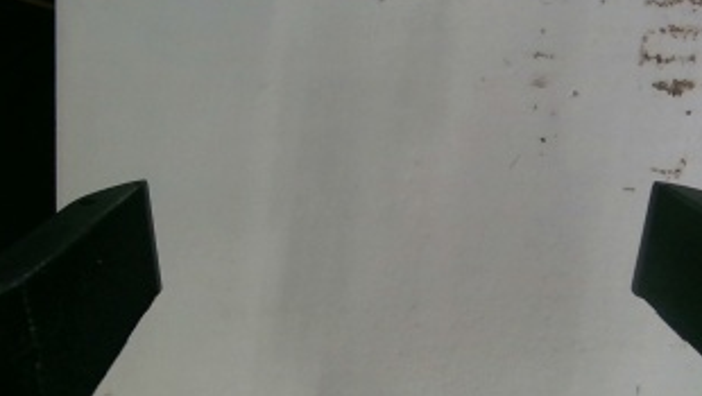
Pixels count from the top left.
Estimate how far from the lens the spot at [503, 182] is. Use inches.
7.6 inches
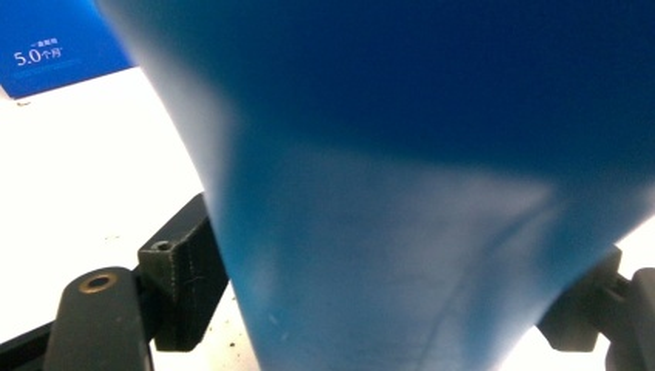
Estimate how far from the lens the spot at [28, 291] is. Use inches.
6.4 inches
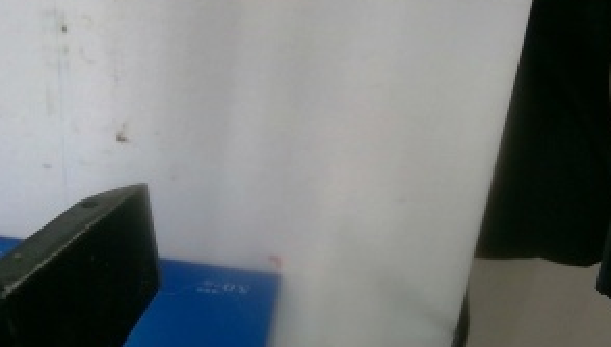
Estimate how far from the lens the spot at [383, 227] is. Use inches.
12.7 inches
